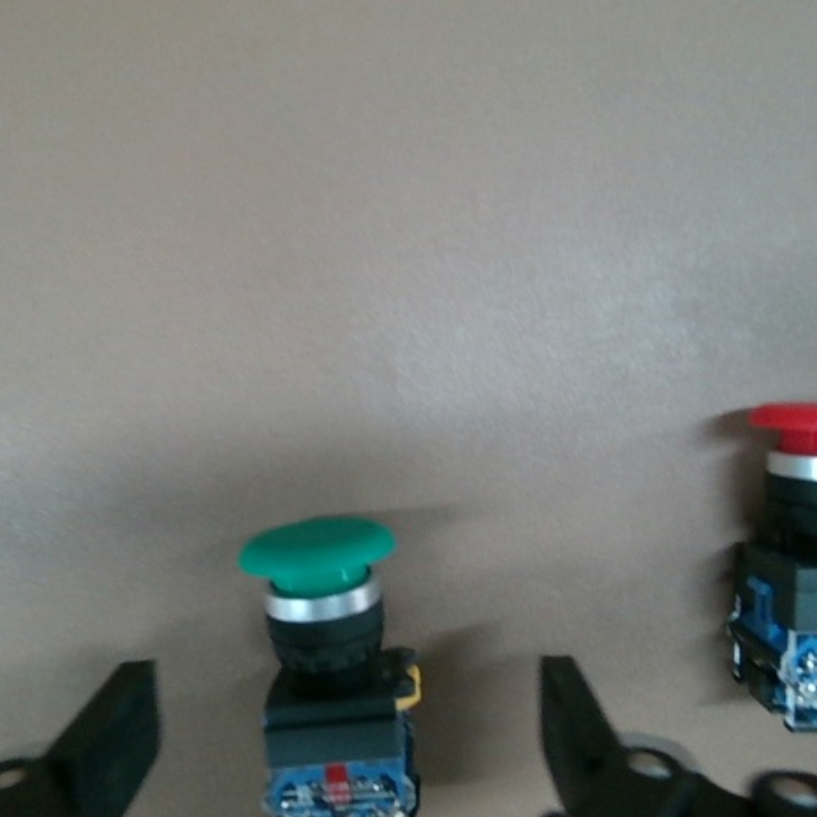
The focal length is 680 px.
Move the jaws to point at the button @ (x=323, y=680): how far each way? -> Left by 6 millimeters, down by 1 millimeter.
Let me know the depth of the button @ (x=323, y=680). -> 163 millimeters.
